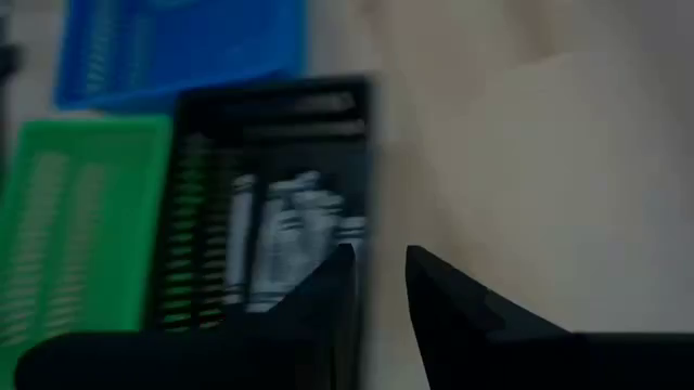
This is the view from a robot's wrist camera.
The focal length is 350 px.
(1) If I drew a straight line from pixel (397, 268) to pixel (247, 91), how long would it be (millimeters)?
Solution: Roughly 120 mm in a straight line.
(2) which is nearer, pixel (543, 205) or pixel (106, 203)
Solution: Pixel (543, 205) is closest.
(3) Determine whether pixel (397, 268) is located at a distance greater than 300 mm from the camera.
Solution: No
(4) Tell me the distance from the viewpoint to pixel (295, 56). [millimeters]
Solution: Depth: 199 mm.
